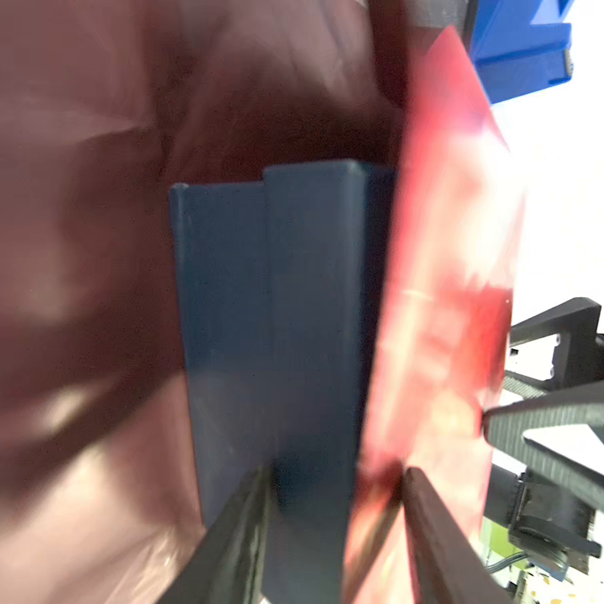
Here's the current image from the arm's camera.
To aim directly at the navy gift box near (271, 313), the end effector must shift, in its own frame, up.
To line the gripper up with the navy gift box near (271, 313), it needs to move 1.3 centimeters left.
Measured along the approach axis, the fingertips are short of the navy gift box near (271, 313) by 1.7 centimeters.
